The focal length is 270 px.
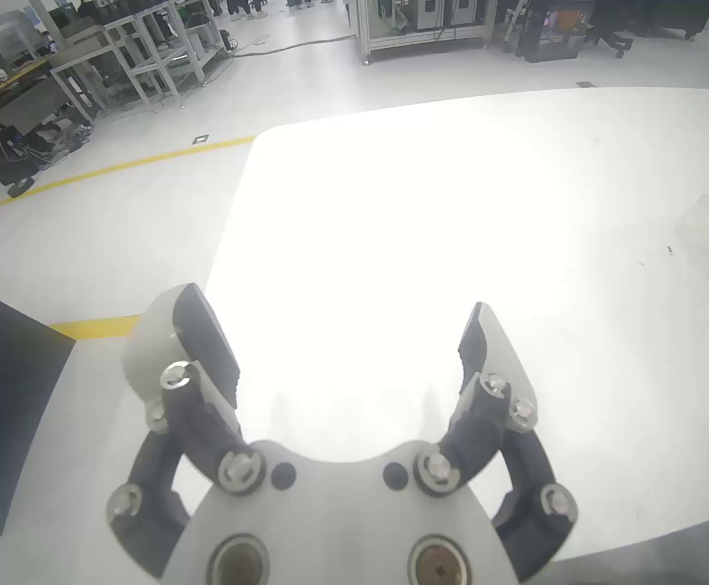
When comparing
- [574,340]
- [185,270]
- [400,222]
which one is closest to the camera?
[574,340]

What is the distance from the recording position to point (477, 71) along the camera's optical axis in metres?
2.16

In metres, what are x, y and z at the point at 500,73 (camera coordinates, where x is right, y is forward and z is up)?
(1.298, 2.076, 1.827)

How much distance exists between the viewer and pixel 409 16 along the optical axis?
7.534 ft

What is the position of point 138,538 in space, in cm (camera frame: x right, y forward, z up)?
(-4.7, 5.4, -5.6)

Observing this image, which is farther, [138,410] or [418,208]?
[138,410]

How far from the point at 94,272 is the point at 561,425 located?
2142 millimetres

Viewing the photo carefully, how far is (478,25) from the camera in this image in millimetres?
2278

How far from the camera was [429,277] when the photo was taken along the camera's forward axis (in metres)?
0.26

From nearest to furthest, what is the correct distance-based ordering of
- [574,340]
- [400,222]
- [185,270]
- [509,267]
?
[574,340]
[509,267]
[400,222]
[185,270]

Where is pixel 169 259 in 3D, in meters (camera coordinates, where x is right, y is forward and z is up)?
(-0.991, 1.463, 0.188)

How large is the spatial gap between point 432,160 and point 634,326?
294 mm

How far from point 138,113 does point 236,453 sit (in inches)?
170.80

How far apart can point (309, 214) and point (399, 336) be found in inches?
7.73

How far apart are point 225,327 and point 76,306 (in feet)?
5.88

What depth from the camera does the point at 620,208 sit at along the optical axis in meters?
0.28

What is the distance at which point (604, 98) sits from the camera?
0.41 m

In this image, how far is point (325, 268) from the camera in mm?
283

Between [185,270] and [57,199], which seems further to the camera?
[57,199]

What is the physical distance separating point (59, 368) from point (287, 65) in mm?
3546

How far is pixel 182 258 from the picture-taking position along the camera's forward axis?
4.754ft

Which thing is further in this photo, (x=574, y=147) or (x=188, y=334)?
(x=574, y=147)

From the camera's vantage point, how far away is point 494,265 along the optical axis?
25.6cm
